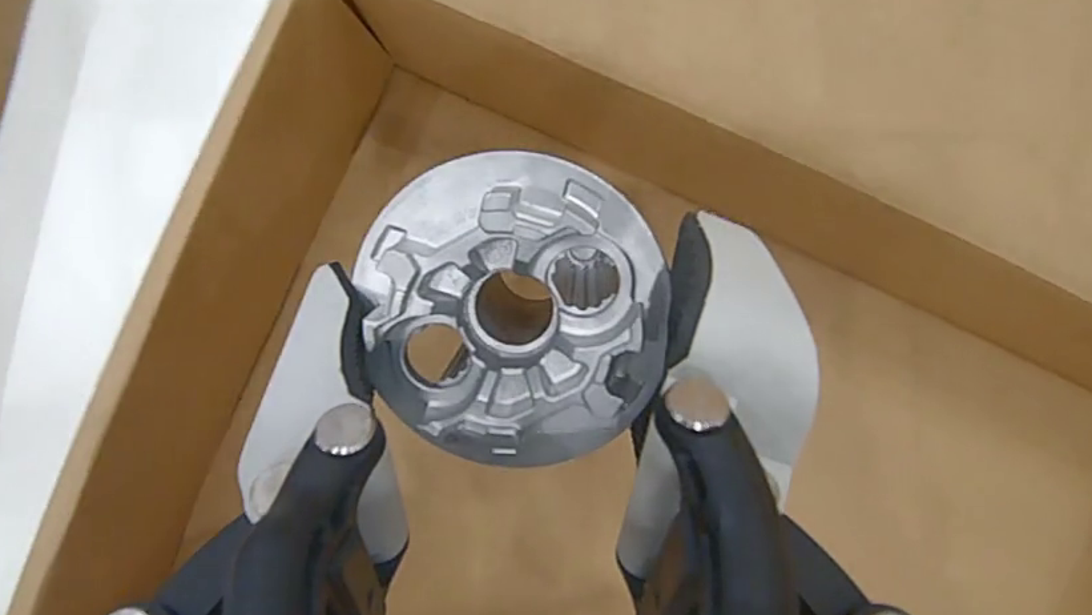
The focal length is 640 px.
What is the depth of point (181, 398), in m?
0.17
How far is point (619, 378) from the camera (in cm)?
10.9
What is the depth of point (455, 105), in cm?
20.5
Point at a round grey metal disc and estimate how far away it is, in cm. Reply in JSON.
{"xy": [543, 386], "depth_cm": 10.9}
